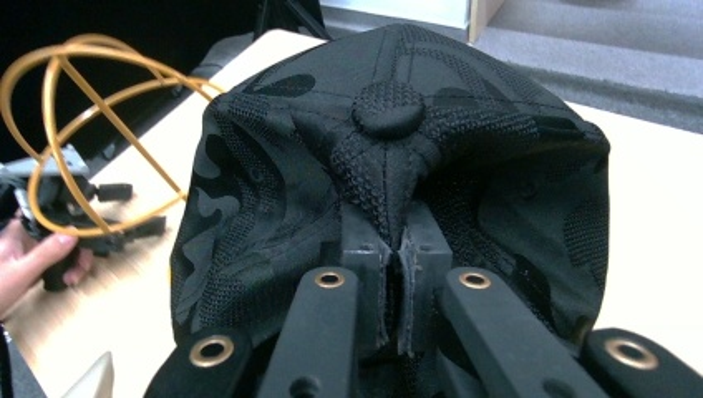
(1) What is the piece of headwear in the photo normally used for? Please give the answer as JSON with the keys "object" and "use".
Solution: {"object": "cap", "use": "worn on the head, often to shade it from the sun"}
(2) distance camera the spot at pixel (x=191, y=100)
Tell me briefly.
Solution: It's roughly 62.3 cm from the lens.
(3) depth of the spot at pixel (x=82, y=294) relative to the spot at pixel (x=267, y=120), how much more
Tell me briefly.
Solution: Around 32.5 cm, I think.
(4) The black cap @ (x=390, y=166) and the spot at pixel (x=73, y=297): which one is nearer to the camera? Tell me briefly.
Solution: The black cap @ (x=390, y=166) is nearer.
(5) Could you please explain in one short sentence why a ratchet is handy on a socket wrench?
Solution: It lets you keep turning a fastener in one direction without lifting the wrench off and repositioning it.
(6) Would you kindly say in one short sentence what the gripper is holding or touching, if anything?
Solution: The gripper is pinching the fabric of a cap near the button on its top.
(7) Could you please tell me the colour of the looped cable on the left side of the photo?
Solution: Yellow-orange
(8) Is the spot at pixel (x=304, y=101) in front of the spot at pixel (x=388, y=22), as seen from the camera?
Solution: Yes
